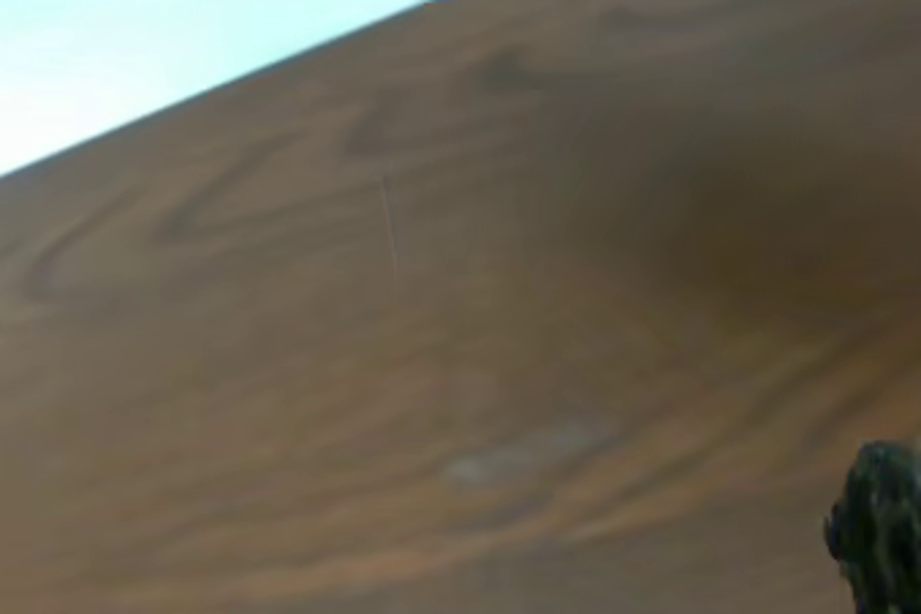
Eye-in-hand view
forward gripper travel left to the wooden side board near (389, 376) = 31 centimetres.
